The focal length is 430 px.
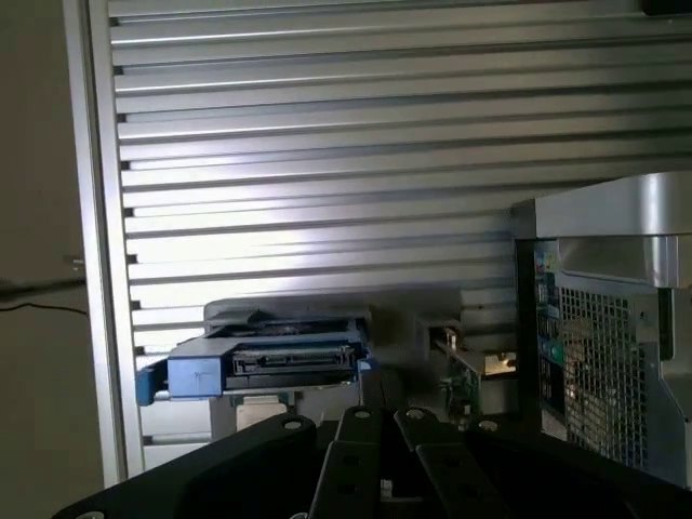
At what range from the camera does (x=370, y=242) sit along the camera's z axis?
1.194ft

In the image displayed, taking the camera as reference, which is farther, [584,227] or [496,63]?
[496,63]

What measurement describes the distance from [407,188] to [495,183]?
7.6 centimetres

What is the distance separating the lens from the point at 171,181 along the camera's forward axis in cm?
36.2

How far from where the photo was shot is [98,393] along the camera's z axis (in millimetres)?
367

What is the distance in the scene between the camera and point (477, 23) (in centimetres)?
35.7

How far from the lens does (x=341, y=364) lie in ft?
0.69

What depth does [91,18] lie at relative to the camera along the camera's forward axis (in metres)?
0.36

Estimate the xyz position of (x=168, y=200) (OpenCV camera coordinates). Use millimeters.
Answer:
(-152, -54, 363)

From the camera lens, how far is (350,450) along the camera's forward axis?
91 millimetres

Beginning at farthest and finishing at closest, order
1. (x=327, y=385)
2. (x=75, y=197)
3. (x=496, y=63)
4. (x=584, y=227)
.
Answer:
(x=75, y=197)
(x=496, y=63)
(x=584, y=227)
(x=327, y=385)

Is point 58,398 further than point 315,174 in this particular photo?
Yes

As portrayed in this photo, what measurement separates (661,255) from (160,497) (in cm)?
23.1

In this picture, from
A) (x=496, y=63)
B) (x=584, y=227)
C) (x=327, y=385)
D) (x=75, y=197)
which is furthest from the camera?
(x=75, y=197)

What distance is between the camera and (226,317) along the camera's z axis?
1.089 feet

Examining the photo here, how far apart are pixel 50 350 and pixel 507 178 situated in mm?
1335

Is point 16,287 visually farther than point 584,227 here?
Yes

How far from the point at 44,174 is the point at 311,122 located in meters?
1.18

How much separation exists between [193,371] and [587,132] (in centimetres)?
36.1

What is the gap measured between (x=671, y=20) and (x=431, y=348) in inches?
13.57

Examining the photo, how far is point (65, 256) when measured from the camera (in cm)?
120.1

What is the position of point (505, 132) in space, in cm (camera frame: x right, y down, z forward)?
(13.6, -11.2, 36.1)

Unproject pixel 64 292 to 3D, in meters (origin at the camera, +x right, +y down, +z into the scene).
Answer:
(-0.804, 0.081, 1.203)
